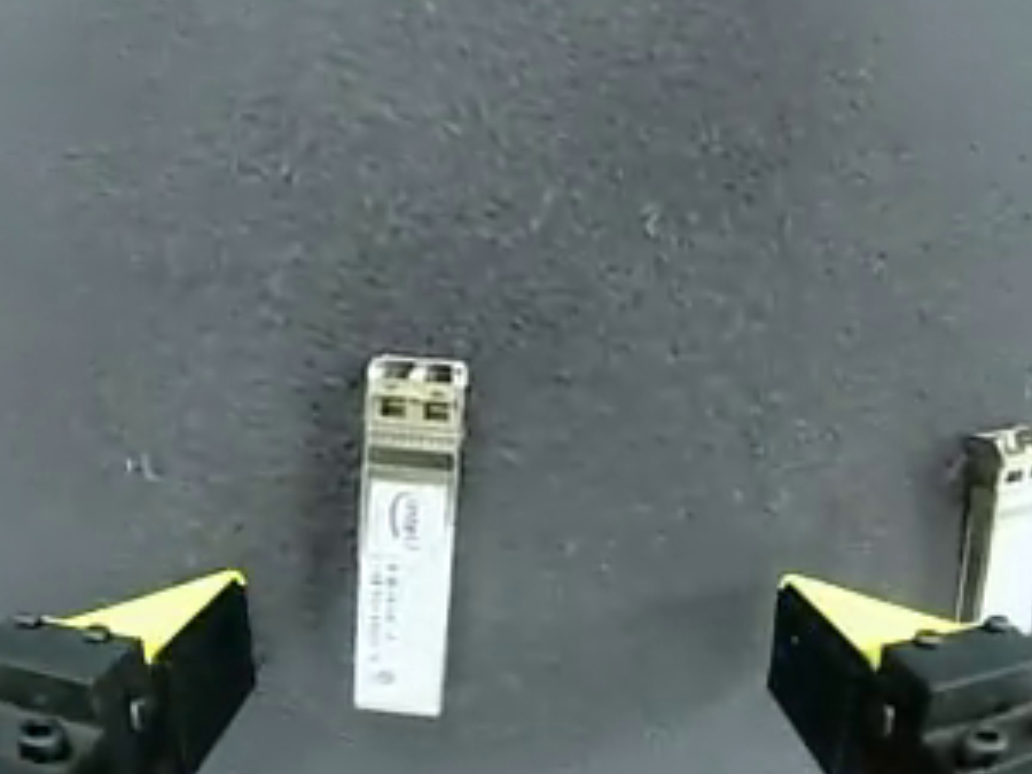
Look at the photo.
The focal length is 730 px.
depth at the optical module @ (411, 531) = 10 centimetres.
